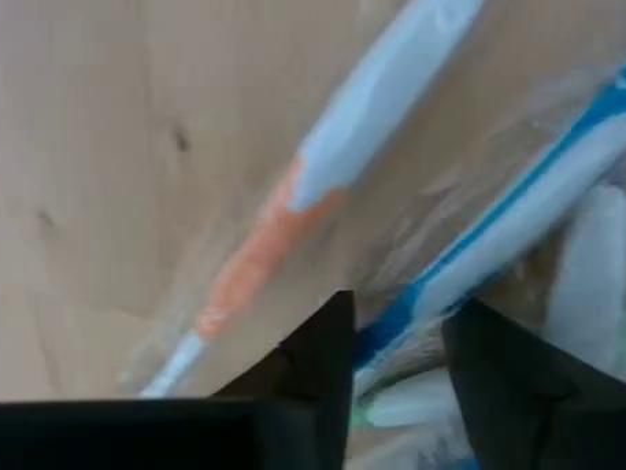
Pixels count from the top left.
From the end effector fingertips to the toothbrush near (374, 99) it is 0.052 metres.
